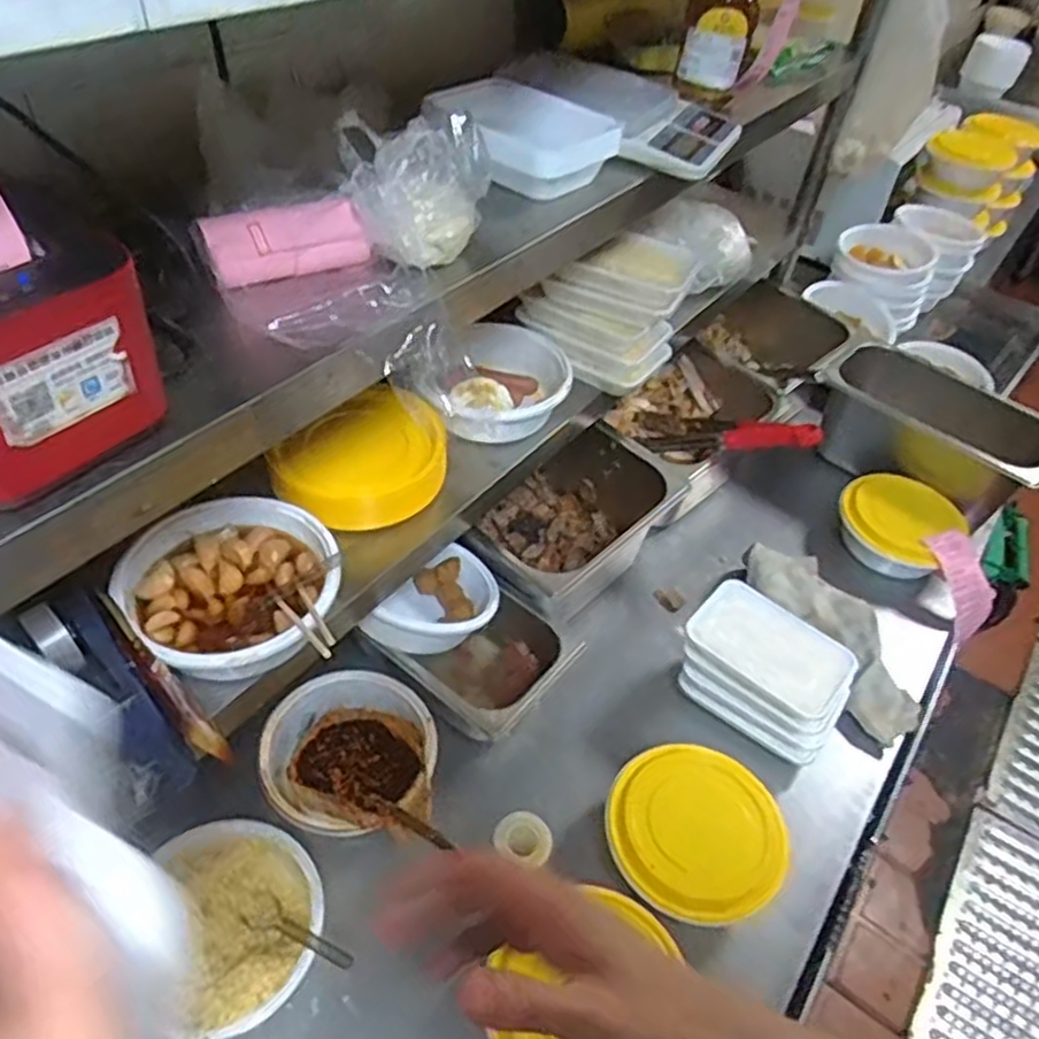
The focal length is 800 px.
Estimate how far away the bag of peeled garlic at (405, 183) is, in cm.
59.4
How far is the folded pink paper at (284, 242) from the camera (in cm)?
56.9
